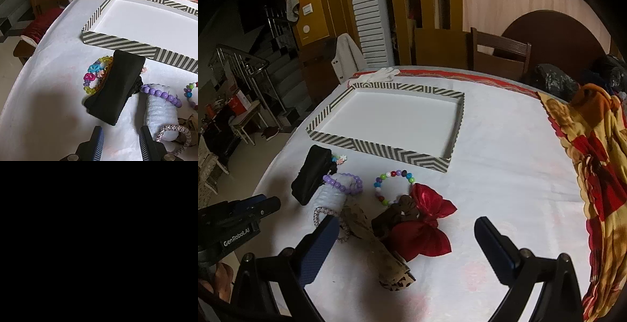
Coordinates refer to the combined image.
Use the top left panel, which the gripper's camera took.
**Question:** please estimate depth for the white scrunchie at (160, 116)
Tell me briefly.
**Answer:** 6.8 inches from the camera.

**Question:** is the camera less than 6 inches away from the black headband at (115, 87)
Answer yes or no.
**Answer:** No

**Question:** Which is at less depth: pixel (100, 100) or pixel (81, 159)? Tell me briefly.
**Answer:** Pixel (81, 159) is closer to the camera.

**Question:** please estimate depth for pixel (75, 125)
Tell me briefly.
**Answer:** It's about 8.4 inches away.

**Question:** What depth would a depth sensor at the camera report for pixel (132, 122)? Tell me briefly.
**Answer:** Depth: 8.2 inches.

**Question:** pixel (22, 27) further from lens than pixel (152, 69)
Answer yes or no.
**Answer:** Yes

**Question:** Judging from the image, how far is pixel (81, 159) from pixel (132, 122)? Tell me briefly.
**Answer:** Around 5.8 inches.

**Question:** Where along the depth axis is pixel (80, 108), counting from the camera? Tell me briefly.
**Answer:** About 9.0 inches.

